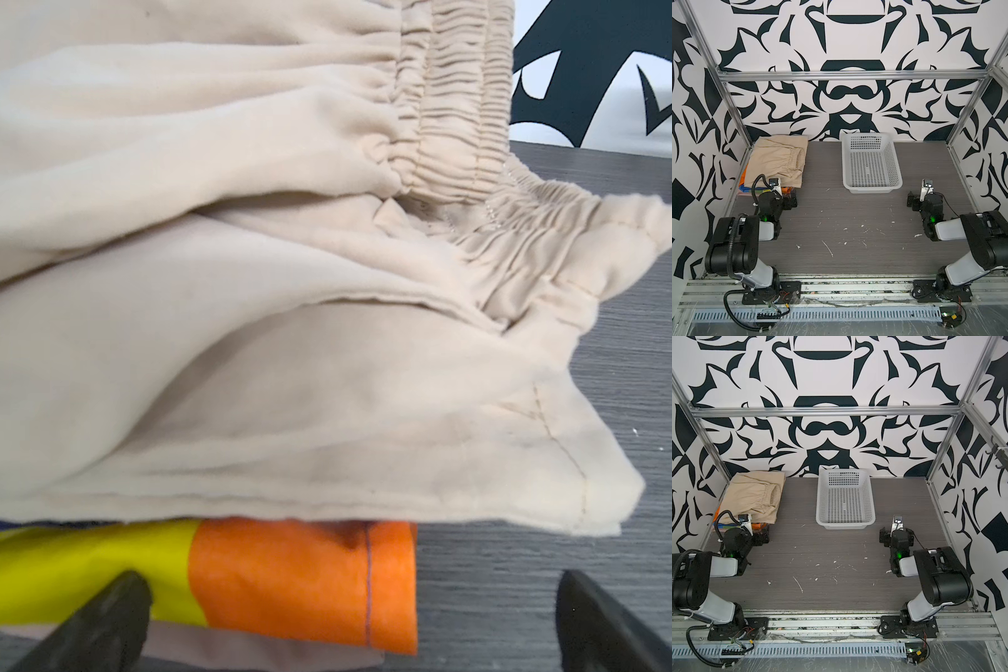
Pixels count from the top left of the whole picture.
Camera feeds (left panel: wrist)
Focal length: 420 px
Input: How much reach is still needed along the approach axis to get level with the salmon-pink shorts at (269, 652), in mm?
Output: Roughly 22 millimetres.
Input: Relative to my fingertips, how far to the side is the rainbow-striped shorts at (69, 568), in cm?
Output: Left by 5.6 centimetres.
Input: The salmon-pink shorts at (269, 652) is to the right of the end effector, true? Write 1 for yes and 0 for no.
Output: 0
